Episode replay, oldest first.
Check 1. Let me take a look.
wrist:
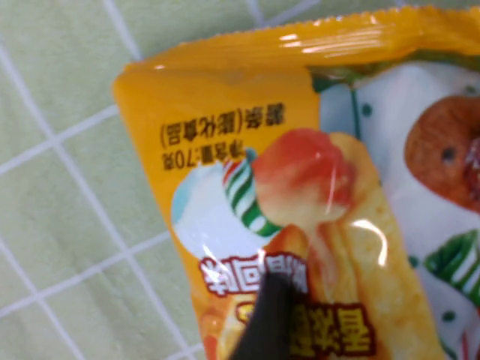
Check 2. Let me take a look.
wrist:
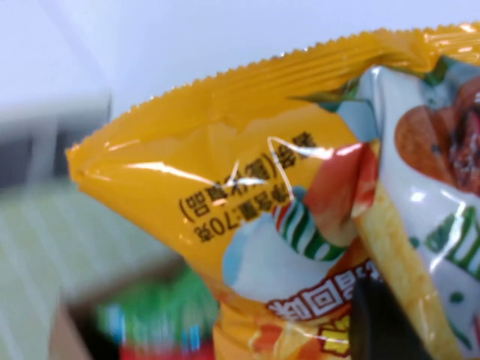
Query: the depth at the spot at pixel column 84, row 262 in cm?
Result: 57.7
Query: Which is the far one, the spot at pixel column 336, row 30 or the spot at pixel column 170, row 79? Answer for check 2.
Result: spot at pixel column 170, row 79
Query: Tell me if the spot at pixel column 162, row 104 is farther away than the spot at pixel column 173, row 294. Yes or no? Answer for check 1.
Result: No
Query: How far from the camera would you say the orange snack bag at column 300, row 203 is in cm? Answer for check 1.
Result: 10.5
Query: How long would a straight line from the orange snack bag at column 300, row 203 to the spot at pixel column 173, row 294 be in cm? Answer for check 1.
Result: 10.5
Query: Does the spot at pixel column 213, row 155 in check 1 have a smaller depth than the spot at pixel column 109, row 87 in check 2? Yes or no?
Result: Yes
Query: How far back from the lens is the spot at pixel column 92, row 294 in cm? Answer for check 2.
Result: 38.8
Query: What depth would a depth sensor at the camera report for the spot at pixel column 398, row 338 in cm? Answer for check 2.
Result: 8.6
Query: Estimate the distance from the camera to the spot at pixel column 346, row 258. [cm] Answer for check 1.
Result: 10.3
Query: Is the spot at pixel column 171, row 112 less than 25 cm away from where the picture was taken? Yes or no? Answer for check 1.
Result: Yes
